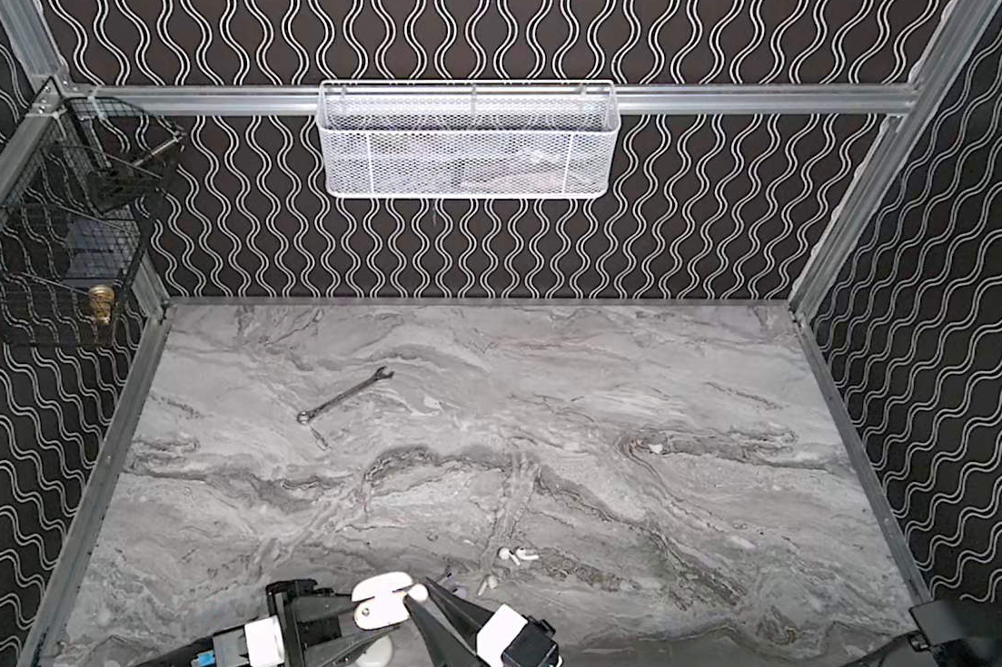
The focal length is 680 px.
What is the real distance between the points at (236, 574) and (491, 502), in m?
0.37
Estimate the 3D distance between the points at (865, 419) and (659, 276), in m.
0.41
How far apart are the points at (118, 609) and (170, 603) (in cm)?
6.6
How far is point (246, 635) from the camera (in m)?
0.51
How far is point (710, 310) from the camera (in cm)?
123.1
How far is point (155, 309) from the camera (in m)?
1.25
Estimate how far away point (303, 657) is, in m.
0.56
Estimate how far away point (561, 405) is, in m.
1.09
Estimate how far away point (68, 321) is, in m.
0.98
